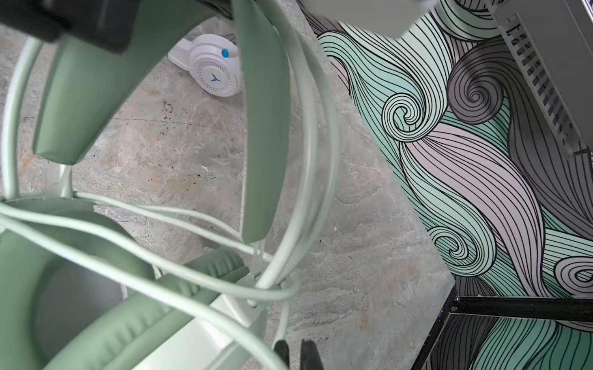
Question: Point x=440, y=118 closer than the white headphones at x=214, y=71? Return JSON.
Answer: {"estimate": false}

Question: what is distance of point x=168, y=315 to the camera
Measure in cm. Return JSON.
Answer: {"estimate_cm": 10.7}

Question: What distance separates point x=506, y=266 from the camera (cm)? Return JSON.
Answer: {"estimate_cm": 62.5}

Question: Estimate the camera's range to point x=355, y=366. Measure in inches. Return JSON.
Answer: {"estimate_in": 19.2}

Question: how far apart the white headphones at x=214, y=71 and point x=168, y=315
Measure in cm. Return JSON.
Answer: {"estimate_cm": 40.4}

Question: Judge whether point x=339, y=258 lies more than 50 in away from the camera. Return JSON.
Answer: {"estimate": false}

